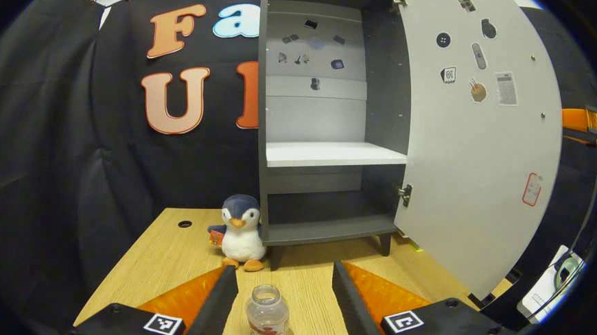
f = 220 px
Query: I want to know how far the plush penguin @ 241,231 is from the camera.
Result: Seen from the camera, the plush penguin @ 241,231 lies at a depth of 499 millimetres.
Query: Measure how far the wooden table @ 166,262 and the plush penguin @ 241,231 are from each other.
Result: The vector from the wooden table @ 166,262 to the plush penguin @ 241,231 has a length of 262 millimetres.
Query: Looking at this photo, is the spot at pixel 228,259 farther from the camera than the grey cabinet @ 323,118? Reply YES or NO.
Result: NO.
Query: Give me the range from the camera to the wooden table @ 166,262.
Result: The depth of the wooden table @ 166,262 is 474 millimetres.
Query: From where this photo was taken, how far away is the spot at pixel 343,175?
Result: From the viewpoint of this photo, the spot at pixel 343,175 is 736 millimetres away.
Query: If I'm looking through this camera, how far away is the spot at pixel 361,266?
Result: The camera is separated from the spot at pixel 361,266 by 520 millimetres.
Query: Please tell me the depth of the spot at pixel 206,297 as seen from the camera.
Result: The photo places the spot at pixel 206,297 at a depth of 92 millimetres.
